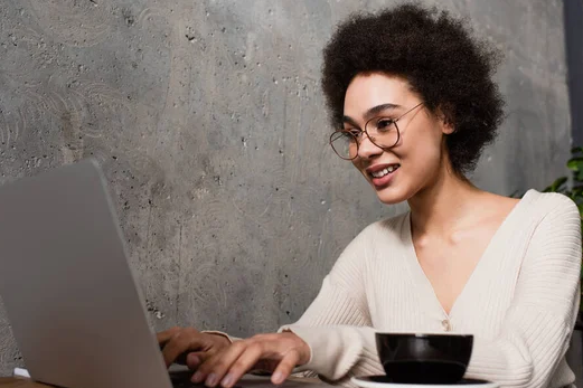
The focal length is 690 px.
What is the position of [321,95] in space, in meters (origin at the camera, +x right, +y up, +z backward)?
(0.09, 0.28, -2.00)

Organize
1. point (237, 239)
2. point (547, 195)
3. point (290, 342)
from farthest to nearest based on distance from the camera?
point (237, 239) → point (547, 195) → point (290, 342)

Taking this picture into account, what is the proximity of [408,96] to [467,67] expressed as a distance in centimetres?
19

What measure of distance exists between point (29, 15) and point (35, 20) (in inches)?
0.6

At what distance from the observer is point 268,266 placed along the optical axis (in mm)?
1811

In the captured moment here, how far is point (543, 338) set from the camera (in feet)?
3.58

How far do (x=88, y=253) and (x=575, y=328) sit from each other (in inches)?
50.0

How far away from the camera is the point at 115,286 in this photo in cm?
69

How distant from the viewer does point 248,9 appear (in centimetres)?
183

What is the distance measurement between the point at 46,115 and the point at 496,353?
0.96 metres

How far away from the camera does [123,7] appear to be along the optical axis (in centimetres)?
156

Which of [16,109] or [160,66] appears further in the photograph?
[160,66]

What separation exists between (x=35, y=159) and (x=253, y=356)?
75cm

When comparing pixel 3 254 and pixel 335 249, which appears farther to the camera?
pixel 335 249

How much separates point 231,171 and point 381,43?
50cm

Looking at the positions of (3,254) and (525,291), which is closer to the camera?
(3,254)

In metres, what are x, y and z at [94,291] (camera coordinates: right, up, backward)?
(-0.21, -0.10, -0.74)

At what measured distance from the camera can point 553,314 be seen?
114 cm

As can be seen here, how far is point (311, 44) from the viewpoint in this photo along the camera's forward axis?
1990 mm

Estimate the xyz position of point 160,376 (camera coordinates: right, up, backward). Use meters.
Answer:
(-0.13, -0.18, -0.68)

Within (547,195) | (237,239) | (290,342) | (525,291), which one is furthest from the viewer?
(237,239)

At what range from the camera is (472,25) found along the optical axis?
264 cm

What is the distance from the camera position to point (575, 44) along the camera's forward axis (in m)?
3.22
